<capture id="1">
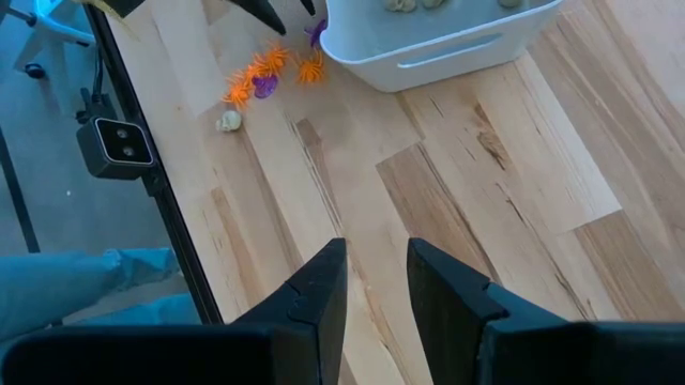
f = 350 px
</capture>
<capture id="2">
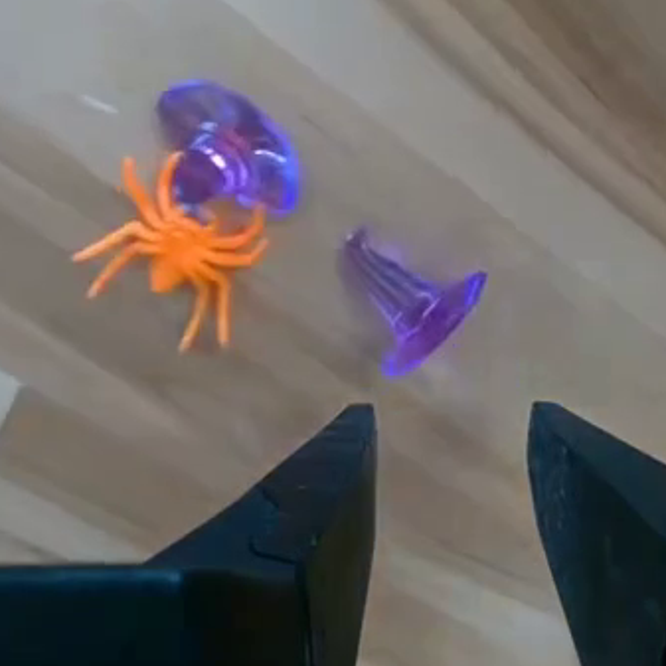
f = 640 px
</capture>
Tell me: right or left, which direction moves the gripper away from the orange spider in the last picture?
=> right
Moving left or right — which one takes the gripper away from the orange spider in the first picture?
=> right
